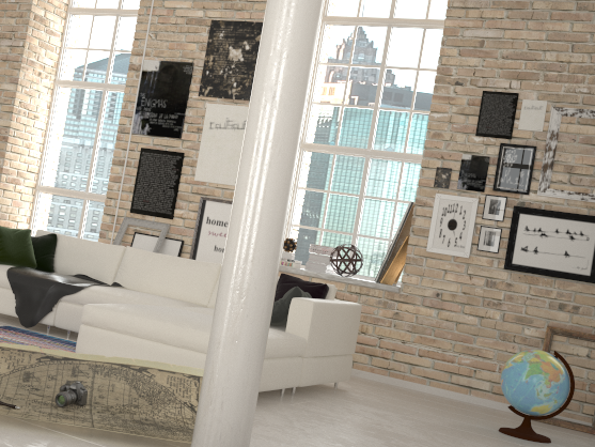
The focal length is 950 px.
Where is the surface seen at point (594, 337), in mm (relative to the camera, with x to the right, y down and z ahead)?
(2310, 894, 7951)

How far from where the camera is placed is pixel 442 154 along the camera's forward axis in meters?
8.56

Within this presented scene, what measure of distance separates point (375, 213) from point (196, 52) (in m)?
2.40

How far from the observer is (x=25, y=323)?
24.4 ft

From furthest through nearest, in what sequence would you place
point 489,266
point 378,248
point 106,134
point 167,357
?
point 106,134, point 378,248, point 489,266, point 167,357

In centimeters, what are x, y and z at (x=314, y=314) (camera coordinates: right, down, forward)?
(11, 63, 665)

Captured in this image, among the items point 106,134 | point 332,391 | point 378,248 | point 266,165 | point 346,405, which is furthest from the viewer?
point 106,134

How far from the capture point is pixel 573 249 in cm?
809

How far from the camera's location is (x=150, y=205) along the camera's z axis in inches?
376

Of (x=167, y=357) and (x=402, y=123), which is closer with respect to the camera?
(x=167, y=357)

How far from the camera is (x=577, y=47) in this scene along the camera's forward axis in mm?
8233

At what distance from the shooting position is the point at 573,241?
8.10m

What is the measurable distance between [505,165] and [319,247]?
6.24ft

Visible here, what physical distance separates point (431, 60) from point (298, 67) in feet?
18.6

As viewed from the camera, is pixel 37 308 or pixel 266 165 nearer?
pixel 266 165

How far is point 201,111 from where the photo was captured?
947cm

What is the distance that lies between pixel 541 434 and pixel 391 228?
280 centimetres

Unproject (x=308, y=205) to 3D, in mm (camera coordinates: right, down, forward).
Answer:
(97, -179, 9717)

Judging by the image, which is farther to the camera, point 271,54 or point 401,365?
point 401,365

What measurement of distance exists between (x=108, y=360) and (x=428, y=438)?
2067 millimetres

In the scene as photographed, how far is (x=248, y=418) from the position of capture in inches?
155

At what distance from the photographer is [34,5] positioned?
34.3 feet

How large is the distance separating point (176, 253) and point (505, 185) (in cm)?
316
